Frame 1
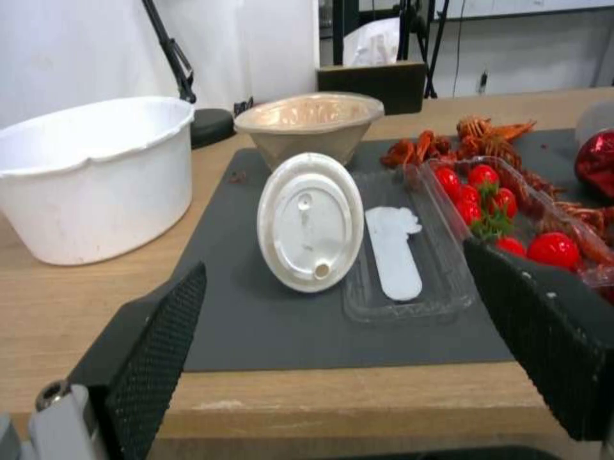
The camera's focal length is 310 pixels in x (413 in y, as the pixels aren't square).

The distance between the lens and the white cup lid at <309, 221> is 253 millimetres.
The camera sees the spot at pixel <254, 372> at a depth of 223 millimetres.
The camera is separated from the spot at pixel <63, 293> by 308 millimetres.
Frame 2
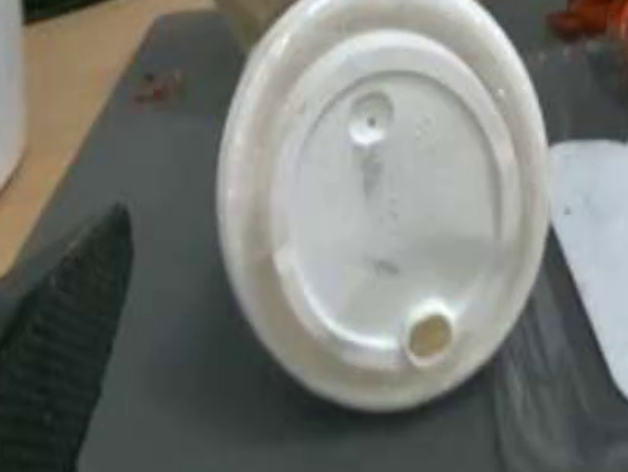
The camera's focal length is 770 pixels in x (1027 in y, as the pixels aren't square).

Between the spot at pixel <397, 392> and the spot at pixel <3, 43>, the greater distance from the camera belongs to the spot at pixel <3, 43>.
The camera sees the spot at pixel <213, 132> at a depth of 374 millimetres.
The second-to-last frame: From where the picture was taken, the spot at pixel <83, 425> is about 64 millimetres away.
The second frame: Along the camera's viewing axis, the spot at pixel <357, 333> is 200 millimetres out.
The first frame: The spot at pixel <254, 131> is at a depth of 403 millimetres.
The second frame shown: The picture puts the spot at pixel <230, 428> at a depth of 223 millimetres.
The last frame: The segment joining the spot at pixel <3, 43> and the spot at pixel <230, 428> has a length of 185 millimetres.
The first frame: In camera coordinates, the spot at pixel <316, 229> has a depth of 255 millimetres.
